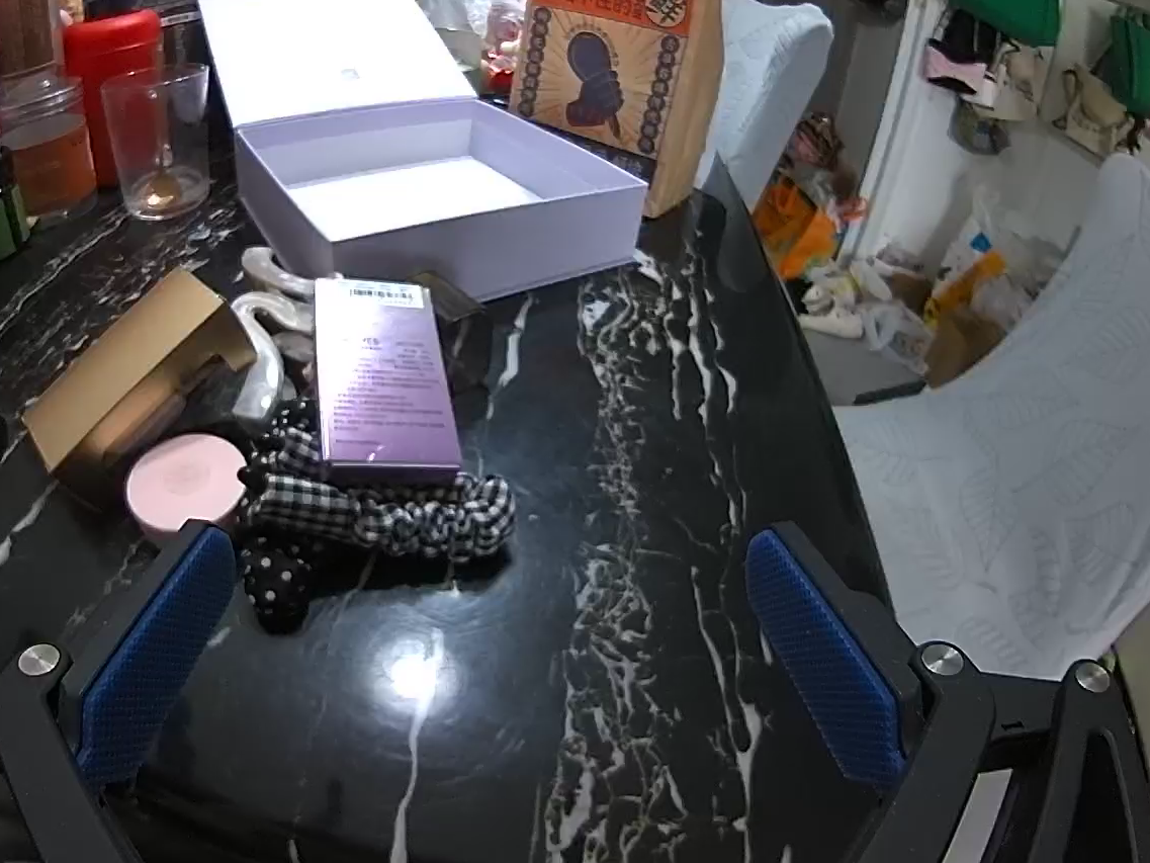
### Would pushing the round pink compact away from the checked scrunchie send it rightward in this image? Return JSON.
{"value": "no"}

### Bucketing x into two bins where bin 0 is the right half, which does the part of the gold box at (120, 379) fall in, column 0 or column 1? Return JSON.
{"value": "column 1"}

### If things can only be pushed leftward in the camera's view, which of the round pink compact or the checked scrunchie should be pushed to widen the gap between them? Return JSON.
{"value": "the round pink compact"}

